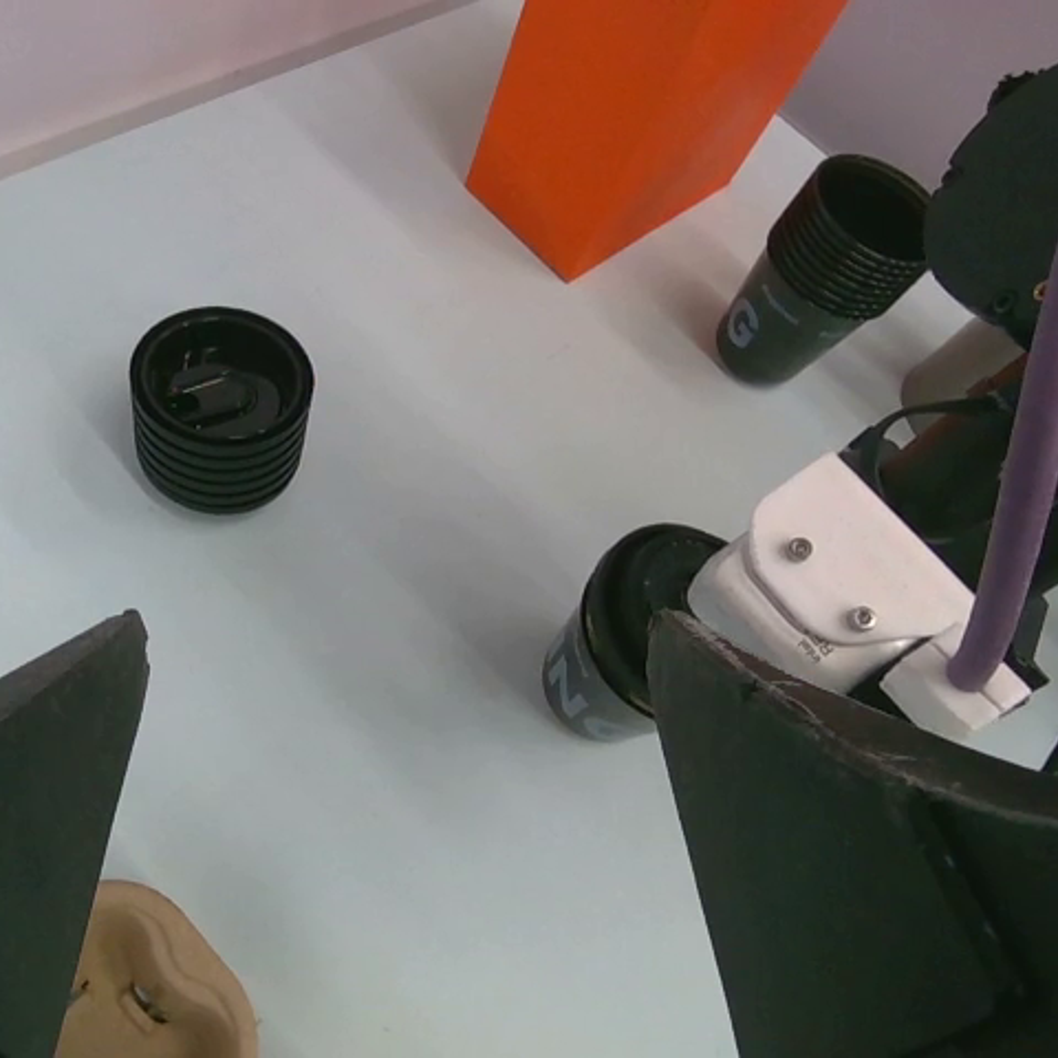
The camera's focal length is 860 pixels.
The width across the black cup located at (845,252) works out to 3 inches.
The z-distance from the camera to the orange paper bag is 20 inches.
